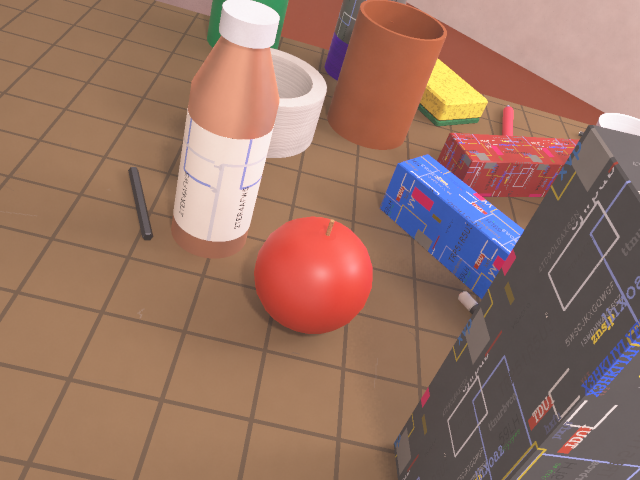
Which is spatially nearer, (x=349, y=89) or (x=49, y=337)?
(x=49, y=337)

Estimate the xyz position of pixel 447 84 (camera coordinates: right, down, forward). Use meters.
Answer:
(0.130, -0.159, 0.643)

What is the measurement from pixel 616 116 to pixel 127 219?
15.72 inches

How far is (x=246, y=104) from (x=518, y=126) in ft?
1.394

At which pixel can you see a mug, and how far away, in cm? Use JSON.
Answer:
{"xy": [384, 73], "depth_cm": 51.7}

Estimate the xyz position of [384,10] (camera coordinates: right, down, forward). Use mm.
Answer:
(57, -201, 553)

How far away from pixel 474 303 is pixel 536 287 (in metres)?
0.207

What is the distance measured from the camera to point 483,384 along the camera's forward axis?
0.250 metres

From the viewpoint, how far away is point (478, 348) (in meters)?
0.260

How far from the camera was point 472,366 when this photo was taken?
262 mm

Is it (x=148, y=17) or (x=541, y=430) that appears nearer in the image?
(x=541, y=430)

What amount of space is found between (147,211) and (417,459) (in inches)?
9.27

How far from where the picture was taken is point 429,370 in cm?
38.3

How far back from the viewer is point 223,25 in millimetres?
324

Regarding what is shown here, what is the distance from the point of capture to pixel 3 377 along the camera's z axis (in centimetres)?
30.9

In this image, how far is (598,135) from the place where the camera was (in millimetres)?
205

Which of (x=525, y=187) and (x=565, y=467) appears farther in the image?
(x=525, y=187)

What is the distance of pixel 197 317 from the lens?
36.8cm
